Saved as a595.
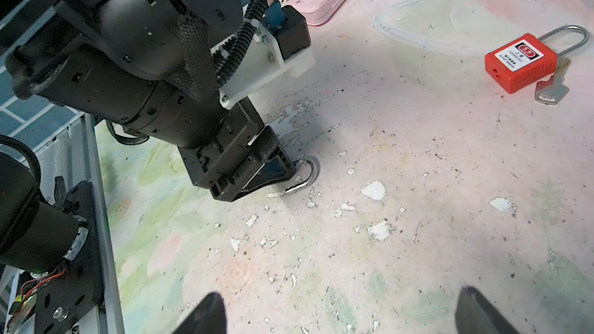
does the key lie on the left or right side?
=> right
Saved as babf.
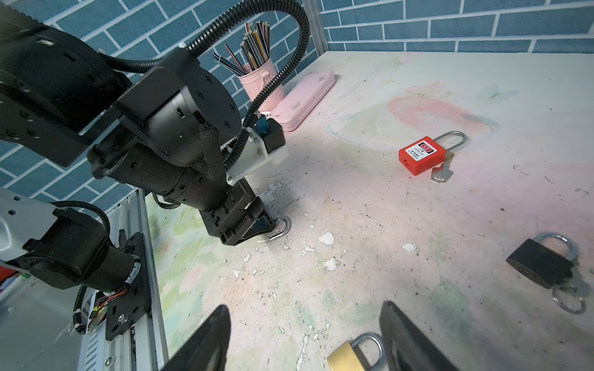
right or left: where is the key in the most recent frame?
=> right
